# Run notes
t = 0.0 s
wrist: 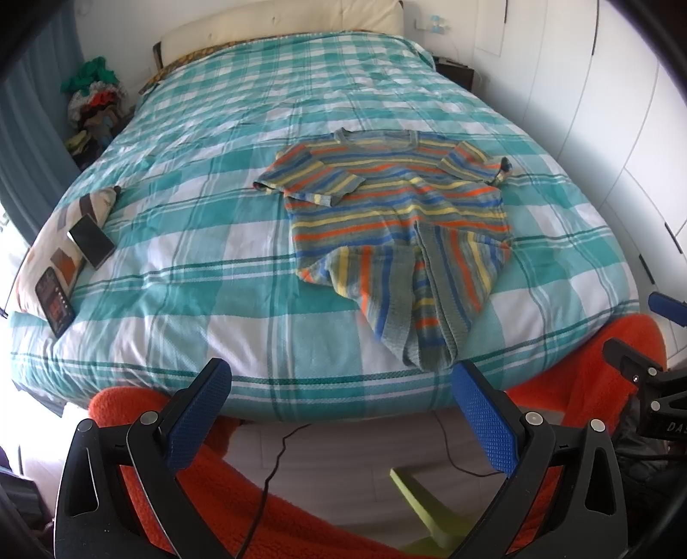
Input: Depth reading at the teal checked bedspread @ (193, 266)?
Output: About 347 millimetres.
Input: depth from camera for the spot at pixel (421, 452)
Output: About 590 millimetres.
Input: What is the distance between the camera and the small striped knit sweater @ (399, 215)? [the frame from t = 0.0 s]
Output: About 375 millimetres.
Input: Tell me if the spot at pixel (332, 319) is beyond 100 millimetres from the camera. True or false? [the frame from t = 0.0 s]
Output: True.
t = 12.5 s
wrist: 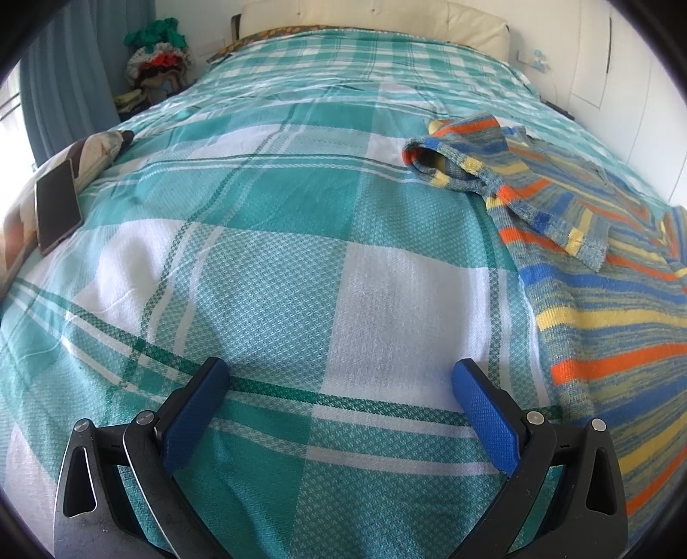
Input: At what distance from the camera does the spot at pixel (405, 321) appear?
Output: About 98 millimetres.
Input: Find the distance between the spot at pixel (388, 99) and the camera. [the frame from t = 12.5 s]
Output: About 324 millimetres.
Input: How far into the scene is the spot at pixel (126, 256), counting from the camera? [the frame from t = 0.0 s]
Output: About 376 millimetres.
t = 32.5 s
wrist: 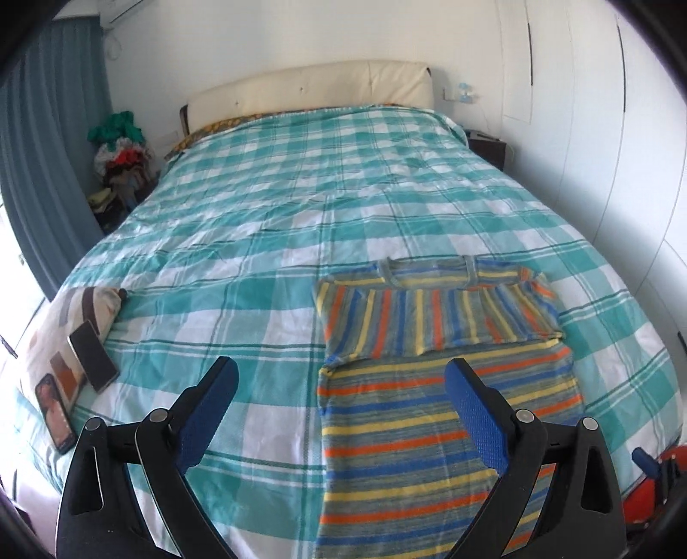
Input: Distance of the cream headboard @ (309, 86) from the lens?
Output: About 1254 millimetres.
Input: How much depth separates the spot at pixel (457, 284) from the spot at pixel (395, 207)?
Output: About 229 millimetres.
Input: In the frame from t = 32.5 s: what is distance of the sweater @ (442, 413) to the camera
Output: About 265 millimetres.
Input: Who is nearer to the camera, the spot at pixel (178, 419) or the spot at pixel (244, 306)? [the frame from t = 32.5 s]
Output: The spot at pixel (178, 419).
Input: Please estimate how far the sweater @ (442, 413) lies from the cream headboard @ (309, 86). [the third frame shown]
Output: About 1689 millimetres.
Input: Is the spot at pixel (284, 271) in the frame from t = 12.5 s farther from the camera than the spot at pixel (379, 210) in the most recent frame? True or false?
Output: False.
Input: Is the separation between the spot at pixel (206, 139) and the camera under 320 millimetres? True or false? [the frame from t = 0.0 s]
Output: False.
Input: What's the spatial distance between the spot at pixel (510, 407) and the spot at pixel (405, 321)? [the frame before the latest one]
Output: About 51 millimetres.
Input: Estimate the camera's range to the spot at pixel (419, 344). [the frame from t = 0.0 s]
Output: About 264 millimetres.
